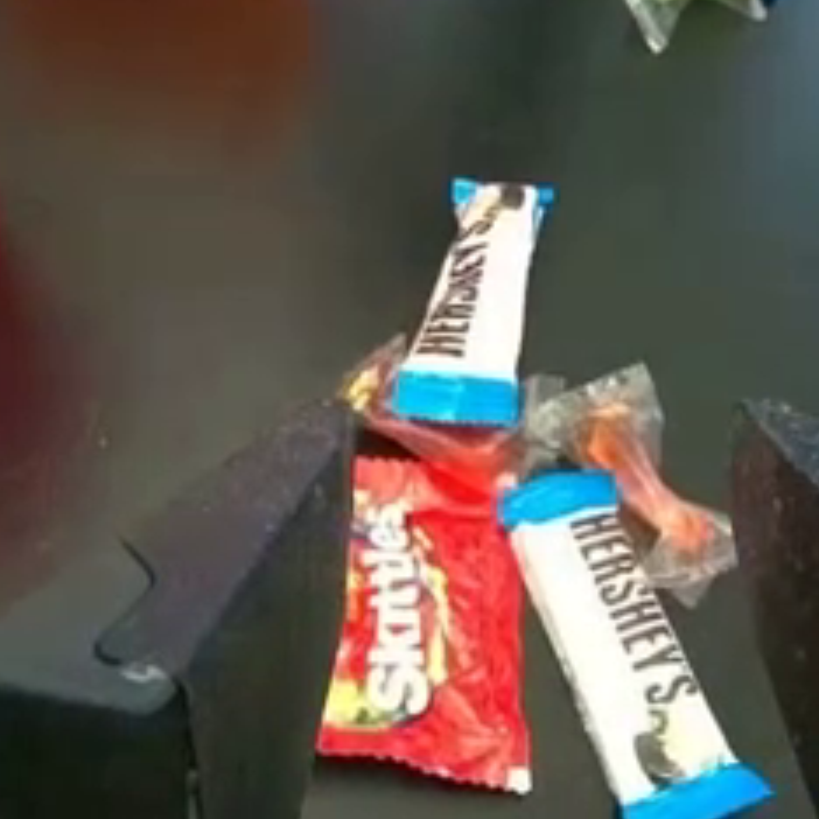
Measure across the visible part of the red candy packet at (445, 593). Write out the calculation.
True span ≈ 7.0 cm
Edge pixels: (422, 773), (459, 495)
Apparent span = √((459 - 422)² + (773 - 495)²) = 280 px
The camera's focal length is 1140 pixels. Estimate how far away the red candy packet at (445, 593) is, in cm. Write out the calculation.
Distance from the camera = focal length × true span / apparent span = 1140 × 7.0 / 280 = 28.5 cm
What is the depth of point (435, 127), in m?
0.397
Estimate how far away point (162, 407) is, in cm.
32.3
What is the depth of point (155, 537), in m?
0.074
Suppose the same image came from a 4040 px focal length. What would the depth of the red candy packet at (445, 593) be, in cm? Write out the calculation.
Distance from the camera = focal length × true span / apparent span = 4040 × 7.0 / 280 = 101.0 cm
